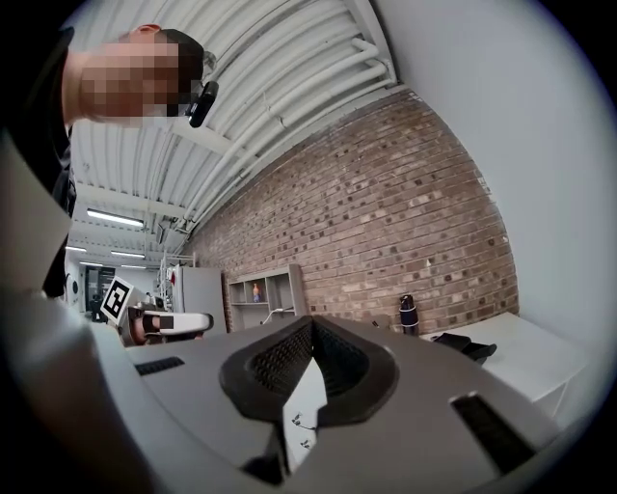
How far into the scene is the point at (405, 238), counting from the camera? Measure in mm.
767
Tell me how far into the scene the point at (393, 139) sits, measured from the camera. Measure in mm.
841
Which one's nearer, the point at (433, 164) or the point at (186, 271)?
point at (433, 164)
Does the camera see the point at (329, 350) from a shorter distance than the point at (224, 136)?
Yep
I want to know how far the point at (335, 218) is from the camera. Measure in mm.
1025
